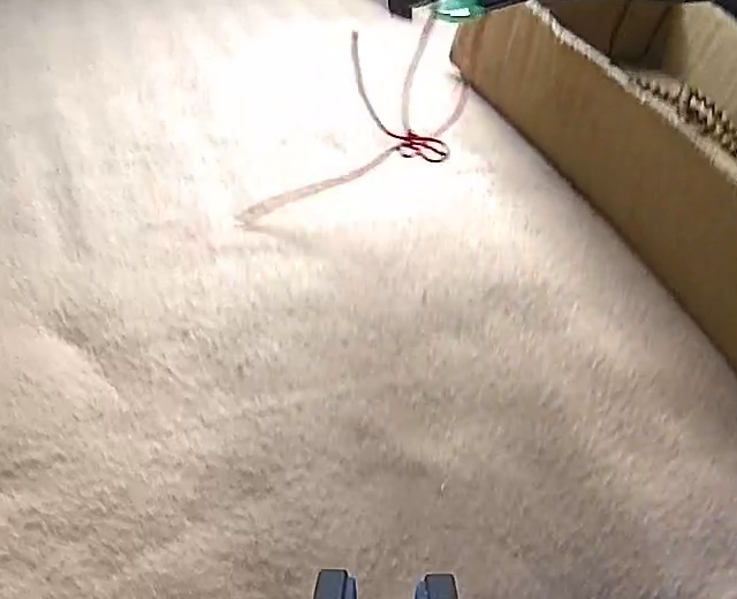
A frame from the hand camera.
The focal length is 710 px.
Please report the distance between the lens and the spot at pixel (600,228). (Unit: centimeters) ~28.1 cm
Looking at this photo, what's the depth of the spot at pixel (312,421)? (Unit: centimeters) ~19.1 cm
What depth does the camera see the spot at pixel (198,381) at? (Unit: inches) ~7.6 in
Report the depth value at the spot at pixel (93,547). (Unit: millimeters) ~153 mm
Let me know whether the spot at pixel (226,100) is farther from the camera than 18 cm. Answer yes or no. Yes
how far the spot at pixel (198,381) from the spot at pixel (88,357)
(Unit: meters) ~0.033 m
